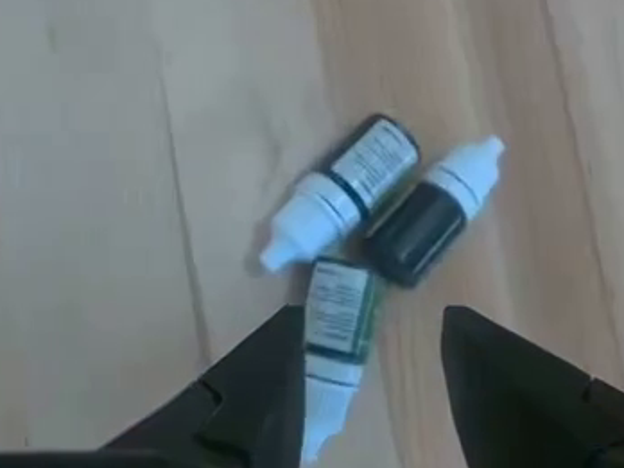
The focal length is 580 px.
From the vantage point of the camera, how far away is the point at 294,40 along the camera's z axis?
159 mm

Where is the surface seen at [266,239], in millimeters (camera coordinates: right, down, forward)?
(-12, 1, 153)

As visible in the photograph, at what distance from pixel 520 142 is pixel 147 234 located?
4.40 inches

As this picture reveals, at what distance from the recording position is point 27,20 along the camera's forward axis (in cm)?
14.2

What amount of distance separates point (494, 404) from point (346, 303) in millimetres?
60

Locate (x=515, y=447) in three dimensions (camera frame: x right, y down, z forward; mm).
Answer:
(27, 28, 76)

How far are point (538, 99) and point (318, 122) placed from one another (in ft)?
0.236

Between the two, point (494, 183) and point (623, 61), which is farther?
point (623, 61)

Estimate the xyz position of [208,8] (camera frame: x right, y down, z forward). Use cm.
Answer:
(-2.7, -6.0, 15.3)

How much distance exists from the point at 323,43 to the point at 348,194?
0.048m

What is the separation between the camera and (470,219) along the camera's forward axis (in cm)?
15.3

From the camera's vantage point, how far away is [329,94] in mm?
160

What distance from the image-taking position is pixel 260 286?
15.2 centimetres

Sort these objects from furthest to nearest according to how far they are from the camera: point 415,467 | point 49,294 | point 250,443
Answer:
point 415,467, point 49,294, point 250,443

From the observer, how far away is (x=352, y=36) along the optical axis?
0.163m

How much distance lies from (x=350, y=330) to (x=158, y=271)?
0.163 feet

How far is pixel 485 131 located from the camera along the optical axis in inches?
6.79

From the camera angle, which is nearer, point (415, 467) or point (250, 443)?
point (250, 443)

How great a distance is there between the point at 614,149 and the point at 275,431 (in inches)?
6.28

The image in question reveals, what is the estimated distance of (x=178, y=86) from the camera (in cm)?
15.0

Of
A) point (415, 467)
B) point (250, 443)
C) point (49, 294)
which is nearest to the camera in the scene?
point (250, 443)

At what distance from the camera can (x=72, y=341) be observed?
139 mm

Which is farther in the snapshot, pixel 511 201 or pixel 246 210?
pixel 511 201
